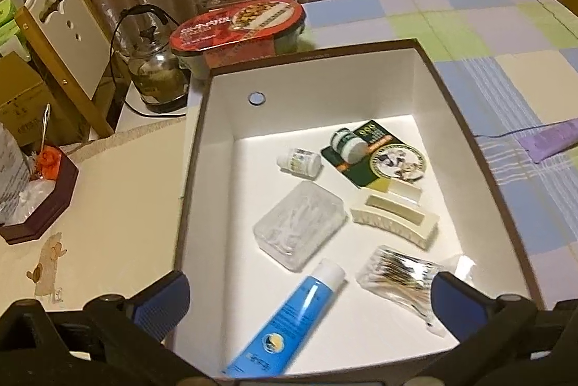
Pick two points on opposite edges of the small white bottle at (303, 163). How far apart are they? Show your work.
Real size ≈ 5.3 cm
Opposite edges: (277, 156), (321, 169)
Apparent size = √((321 - 277)² + (169 - 156)²) = 46 px
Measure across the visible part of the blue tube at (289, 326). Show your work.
Real size ≈ 3.7 cm
Opposite edges: (274, 313), (306, 341)
Apparent size = √((306 - 274)² + (341 - 313)²) = 43 px
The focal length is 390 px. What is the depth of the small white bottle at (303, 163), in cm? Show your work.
Depth = focal length × real size / apparent size = 390 × 5.3 / 46 = 44.9 cm
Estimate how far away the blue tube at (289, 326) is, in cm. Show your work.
Depth = focal length × real size / apparent size = 390 × 3.7 / 43 = 33.6 cm
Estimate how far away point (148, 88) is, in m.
1.066
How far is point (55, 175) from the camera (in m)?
0.837
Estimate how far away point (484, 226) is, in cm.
29.7
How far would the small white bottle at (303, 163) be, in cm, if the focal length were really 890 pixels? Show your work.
Depth = focal length × real size / apparent size = 890 × 5.3 / 46 = 102.5 cm
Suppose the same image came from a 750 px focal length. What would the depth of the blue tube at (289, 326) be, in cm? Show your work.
Depth = focal length × real size / apparent size = 750 × 3.7 / 43 = 64.5 cm
